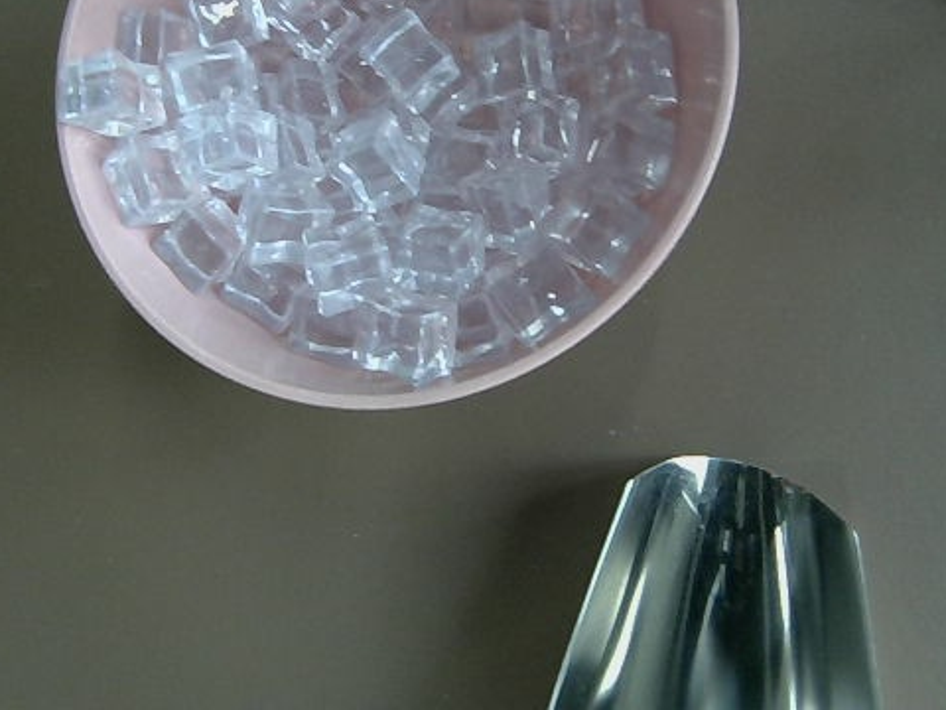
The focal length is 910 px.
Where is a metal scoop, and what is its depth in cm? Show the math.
Position in the image: (724, 602)
Edge pixels: (592, 582), (862, 582)
Size in pixels = 862 - 592 = 270 px
Physical size ≈ 8.2 cm
Distance from the camera = focal length × physical size / size in pixels = 910 × 8.2 / 270 = 27.6 cm
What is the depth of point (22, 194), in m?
0.40
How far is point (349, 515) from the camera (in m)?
0.34
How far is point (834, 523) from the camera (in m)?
0.28
